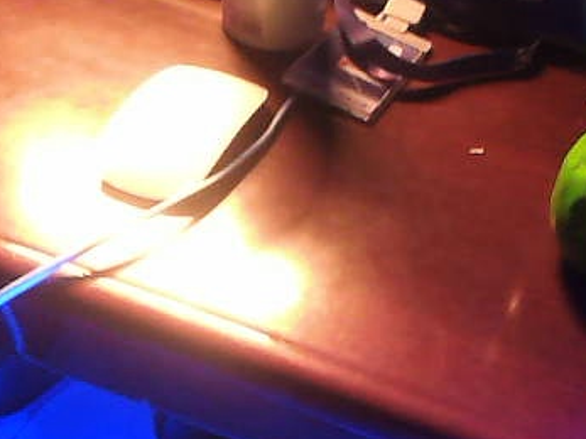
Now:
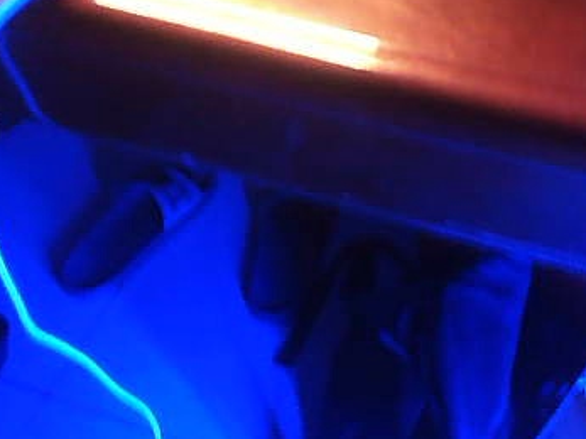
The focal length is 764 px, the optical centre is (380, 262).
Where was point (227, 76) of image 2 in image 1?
[188, 358]
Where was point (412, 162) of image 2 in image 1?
[323, 436]
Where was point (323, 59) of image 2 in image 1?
[263, 357]
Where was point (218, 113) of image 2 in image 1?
[176, 379]
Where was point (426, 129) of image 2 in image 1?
[335, 417]
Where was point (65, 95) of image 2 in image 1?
[51, 346]
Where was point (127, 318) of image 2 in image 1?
out of view
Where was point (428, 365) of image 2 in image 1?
out of view
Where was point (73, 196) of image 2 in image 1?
out of view
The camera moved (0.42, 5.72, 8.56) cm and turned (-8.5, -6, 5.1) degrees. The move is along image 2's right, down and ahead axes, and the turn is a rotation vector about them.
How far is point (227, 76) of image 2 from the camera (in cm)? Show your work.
Match in image 1: (188, 358)
Lens distortion: small
Without the rotation = (188, 358) rotated by (8.5, 6, -5.1) degrees = (277, 256)
Disparity in y = 256 - 76 = 180 px
Pixels from centre = 256 - 262 = -6 px
Depth = (focal length * move down - pixels from centre * move ahead) / disparity = (764 * 5.72 - (-6) * 8.56) / 180 = (4370.08 - (-51.36)) / 180 = 4421.44 / 180 = 24.6 cm
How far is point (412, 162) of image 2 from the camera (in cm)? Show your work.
Match in image 1: (323, 436)
Lens distortion: small
Without the rotation = (323, 436) rotated by (8.5, 6, -5.1) degrees = (414, 320)
Disparity in y = 320 - 162 = 158 px
Pixels from centre = 320 - 262 = 58 px
Depth = (focal length * move down - pixels from centre * move ahead) / disparity = (764 * 5.72 - 58 * 8.56) / 158 = (4370.08 - 496.48) / 158 = 3873.6 / 158 = 24.5 cm
